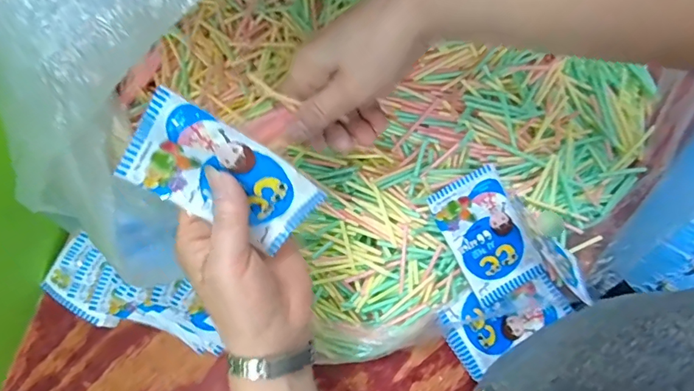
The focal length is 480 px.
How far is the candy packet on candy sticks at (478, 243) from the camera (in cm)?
41.5
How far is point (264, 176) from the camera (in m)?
0.273
